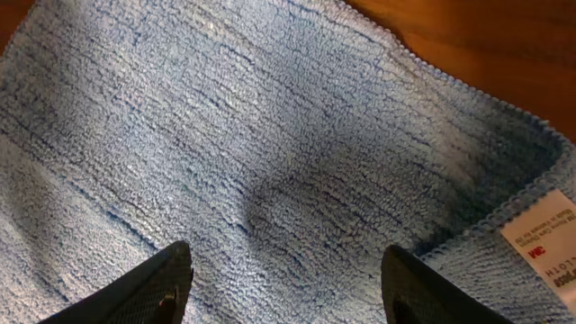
Suppose the white tag located at (538, 233) were carried across to the other side of the gripper. Would the gripper then be to the right of it, as the camera sees it?
A) no
B) yes
B) yes
If the gripper moves right in the camera's view, relative to the white tag located at (538, 233) is it heading away from it or toward it?
A) toward it
B) away from it
A) toward it
